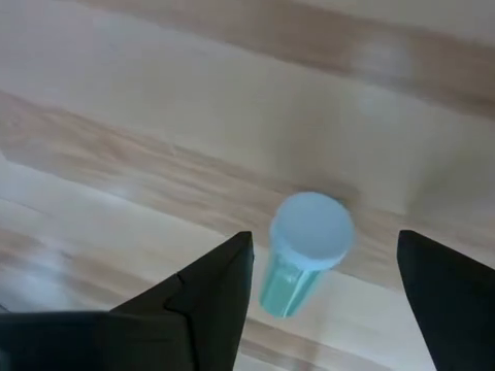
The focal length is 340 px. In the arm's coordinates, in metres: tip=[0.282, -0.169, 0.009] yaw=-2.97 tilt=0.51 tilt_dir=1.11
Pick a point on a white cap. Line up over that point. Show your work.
White cap: pixel (301, 257)
Going straight down, the gripper lands at: (325, 246)
Gap right in the picture ≈ -0.005 m
Gap up in the picture ≈ 0.006 m, ignoring height (the point only appears below the landing spot because of the viewpoint)
Picture right, in the arm's axes = (cos(yaw), sin(yaw)) = (cos(-2.97), sin(-2.97)) = (-0.985, -0.171)
Picture up, in the arm's axes = (-sin(yaw), cos(yaw)) = (0.171, -0.985)
Move = gap right × picture right + gap up × picture up = -0.005 × (-0.985, -0.171) + 0.006 × (0.171, -0.985) = (0.006, -0.005) m
New position = tip + move = (0.282, -0.169) + (0.006, -0.005) = (0.288, -0.174) m
Distance to move = √(0.006² + (-0.005)²) = 0.008 m
Lined up already (within 0.02 m)? 0.008 < 0.02, so yes
